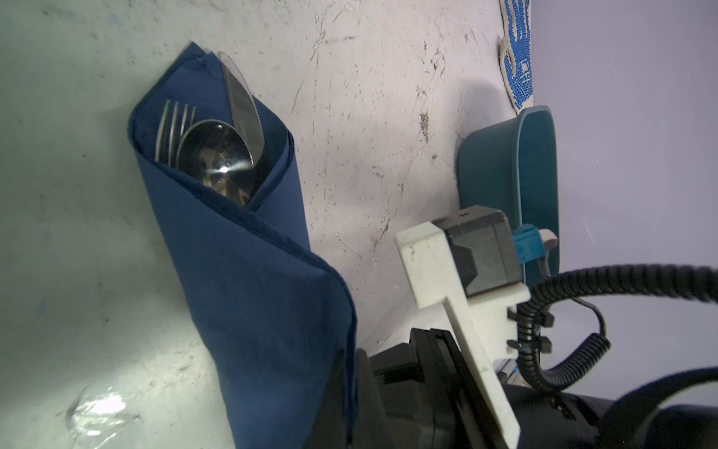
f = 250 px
Give me the difference in range between the spot at pixel [365, 109] and the spot at pixel [477, 322], the first being farther.
Options: 8.7 centimeters | 5.9 centimeters
-> 8.7 centimeters
Give me the difference in range between the spot at pixel [634, 353] and the spot at pixel [412, 27], the first being farther.
Options: 23.3 centimeters | 12.2 centimeters
-> 23.3 centimeters
Give me the difference in range between the spot at pixel [610, 164] and the spot at pixel [401, 104], the first being farther.
Options: 15.7 centimeters | 22.2 centimeters
-> 22.2 centimeters
how far apart the spot at pixel [145, 140] and the spot at pixel [610, 164]
Options: 44.9 centimeters | 65.1 centimeters
-> 65.1 centimeters
Say the depth of the spot at pixel [145, 140].
Options: 2.4 centimeters | 11.1 centimeters | 5.1 centimeters
-> 11.1 centimeters
Between the spot at pixel [412, 27] and the spot at pixel [365, 109], how far is it?
Options: 10.5 centimeters | 5.0 centimeters | 2.4 centimeters
-> 10.5 centimeters
Judging from the image, how far is the spot at pixel [401, 104] from the spot at pixel [634, 353]?
Options: 36.0 centimeters | 63.0 centimeters | 20.6 centimeters | 11.8 centimeters
-> 63.0 centimeters
